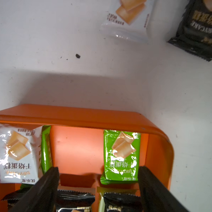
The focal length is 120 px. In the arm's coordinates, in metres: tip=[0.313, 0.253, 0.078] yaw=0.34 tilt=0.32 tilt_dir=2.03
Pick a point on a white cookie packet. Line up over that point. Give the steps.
White cookie packet: pixel (17, 152)
Spot straight below the gripper: (99, 137)
Gap right in the image ≈ -0.092 m
Gap up in the image ≈ -0.005 m
Image right, in the arm's axes = (cos(yaw), sin(yaw)) = (cos(0.34), sin(0.34)) = (0.943, 0.333)
Image up, in the arm's axes = (-sin(yaw), cos(yaw)) = (-0.333, 0.943)
Move = gap right · image right + gap up · image up = -0.092 · (0.943, 0.333) + (-0.005) · (-0.333, 0.943) = (-0.085, -0.035) m
Target = tip + move = (0.313, 0.253) + (-0.085, -0.035) = (0.228, 0.218) m
Length of the move = √((-0.085)² + (-0.035)²) = 0.092 m
Lined up already (within 0.02 m)? 0.092 ≥ 0.02, so no
